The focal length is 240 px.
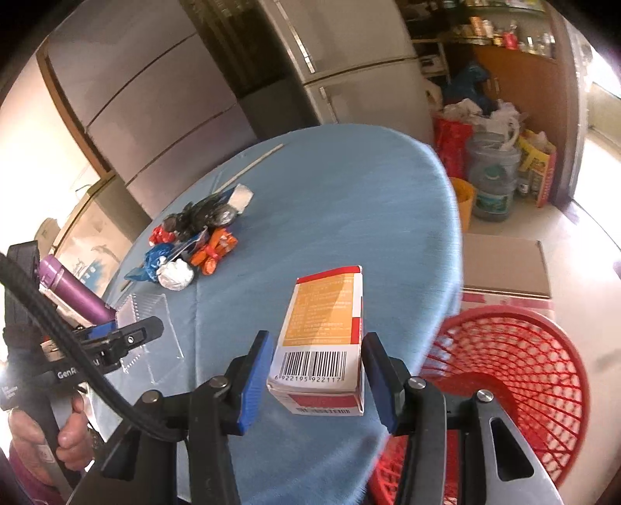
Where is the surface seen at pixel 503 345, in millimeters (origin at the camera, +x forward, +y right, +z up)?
(206, 222, -85)

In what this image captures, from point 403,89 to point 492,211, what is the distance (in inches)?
25.69

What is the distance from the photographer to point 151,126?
0.586 metres

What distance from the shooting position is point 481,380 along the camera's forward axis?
0.242 metres

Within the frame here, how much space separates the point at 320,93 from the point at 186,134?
508 mm

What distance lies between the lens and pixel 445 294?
0.181 meters

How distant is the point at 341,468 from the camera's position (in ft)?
0.465

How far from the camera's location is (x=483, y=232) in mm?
845

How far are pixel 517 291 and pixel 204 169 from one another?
1003 mm

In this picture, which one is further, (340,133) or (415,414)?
(340,133)

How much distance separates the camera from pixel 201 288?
0.306 m

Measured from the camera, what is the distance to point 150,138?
61.5 centimetres

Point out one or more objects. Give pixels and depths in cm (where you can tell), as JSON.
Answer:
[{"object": "purple bottle", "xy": [74, 289]}, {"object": "round blue bench", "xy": [349, 202], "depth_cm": 30.1}, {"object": "big water jug", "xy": [493, 175]}]

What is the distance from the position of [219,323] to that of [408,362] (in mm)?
201

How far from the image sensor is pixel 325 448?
142 mm

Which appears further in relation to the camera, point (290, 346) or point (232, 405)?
point (290, 346)

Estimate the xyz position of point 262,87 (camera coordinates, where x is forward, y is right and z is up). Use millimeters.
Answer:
(1113, -323, 1146)

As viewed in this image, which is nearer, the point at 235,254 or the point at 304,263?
the point at 304,263
